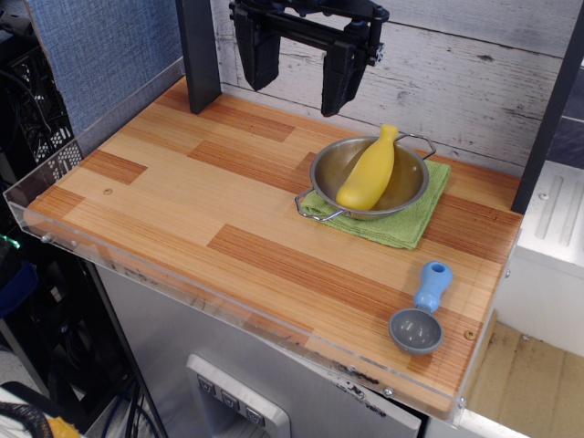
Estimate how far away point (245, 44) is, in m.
0.33
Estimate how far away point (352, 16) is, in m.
0.29
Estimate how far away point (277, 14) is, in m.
0.32
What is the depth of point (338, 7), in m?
0.29
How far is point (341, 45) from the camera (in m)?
0.29
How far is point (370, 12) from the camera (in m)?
0.29
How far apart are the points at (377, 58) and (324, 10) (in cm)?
3.8
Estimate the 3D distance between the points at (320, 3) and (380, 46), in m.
0.04
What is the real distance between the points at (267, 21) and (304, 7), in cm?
3.5
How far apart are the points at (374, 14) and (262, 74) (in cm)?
9.1
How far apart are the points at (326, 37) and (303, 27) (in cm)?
1.5
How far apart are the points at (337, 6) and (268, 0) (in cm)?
5.8
